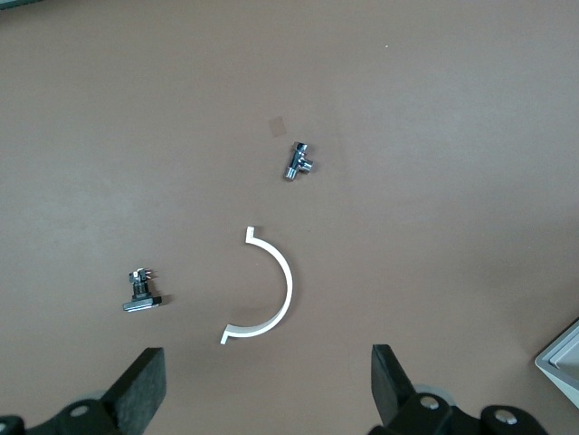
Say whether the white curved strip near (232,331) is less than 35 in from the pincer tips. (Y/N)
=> Y
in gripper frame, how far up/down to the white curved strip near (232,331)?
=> down: 6.0 in
